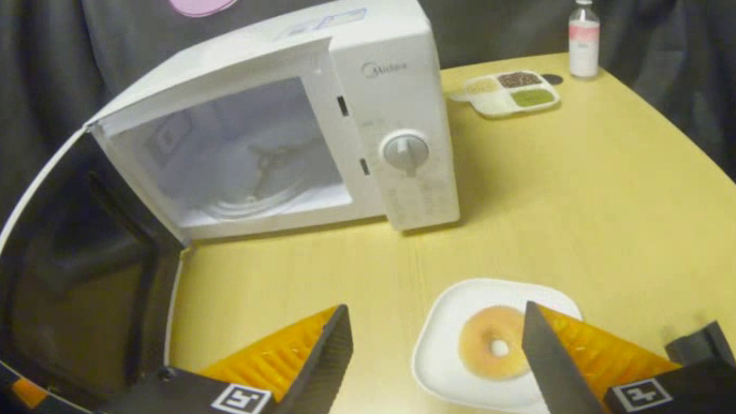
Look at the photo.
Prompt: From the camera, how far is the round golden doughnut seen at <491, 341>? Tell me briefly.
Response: The camera is separated from the round golden doughnut seen at <491, 341> by 0.280 m.

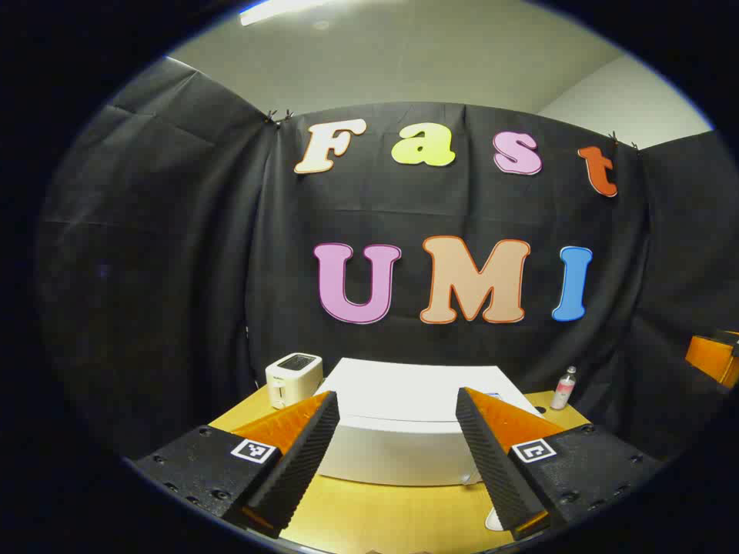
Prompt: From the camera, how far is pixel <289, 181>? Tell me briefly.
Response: The camera is separated from pixel <289, 181> by 0.919 m.

